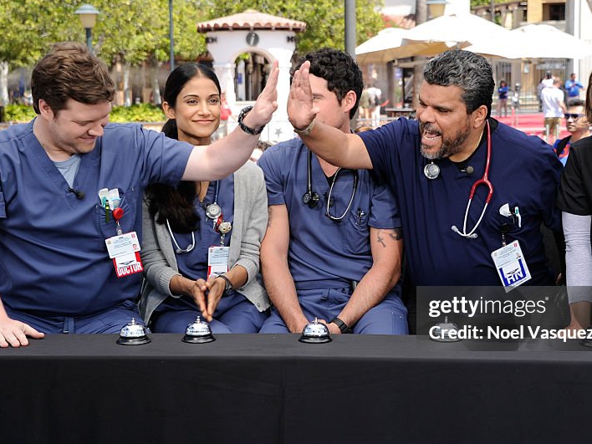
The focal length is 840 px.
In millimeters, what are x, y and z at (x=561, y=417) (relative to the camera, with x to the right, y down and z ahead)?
(707, 521, 2218)

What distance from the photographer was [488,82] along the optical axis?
3.30m

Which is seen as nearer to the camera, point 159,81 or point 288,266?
point 288,266

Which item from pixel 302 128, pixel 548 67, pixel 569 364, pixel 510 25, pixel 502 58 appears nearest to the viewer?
pixel 569 364

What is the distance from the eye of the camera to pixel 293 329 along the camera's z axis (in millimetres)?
3446

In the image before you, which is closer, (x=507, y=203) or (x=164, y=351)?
(x=164, y=351)

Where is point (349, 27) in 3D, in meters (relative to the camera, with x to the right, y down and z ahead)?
(0.68, -2.48, 10.72)

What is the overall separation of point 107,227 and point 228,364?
97 centimetres

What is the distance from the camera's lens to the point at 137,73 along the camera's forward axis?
186 feet

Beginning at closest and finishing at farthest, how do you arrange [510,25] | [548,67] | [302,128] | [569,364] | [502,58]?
[569,364] < [302,128] < [502,58] < [548,67] < [510,25]

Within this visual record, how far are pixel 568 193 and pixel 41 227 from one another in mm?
1935

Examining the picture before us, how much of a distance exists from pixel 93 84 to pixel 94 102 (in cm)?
6

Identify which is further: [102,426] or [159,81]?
[159,81]

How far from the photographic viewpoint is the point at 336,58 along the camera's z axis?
146 inches

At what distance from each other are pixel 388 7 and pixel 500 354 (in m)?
68.5

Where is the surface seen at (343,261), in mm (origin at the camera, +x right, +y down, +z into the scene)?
(204, 170, 3639)

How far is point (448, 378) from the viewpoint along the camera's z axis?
7.42 ft

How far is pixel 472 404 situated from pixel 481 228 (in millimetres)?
1207

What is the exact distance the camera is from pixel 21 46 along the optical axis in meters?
33.1

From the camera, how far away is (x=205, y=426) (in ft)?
7.73

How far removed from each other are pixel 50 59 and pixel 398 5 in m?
67.9

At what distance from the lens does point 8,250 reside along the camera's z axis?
305 cm

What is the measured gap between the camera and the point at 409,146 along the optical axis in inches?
134
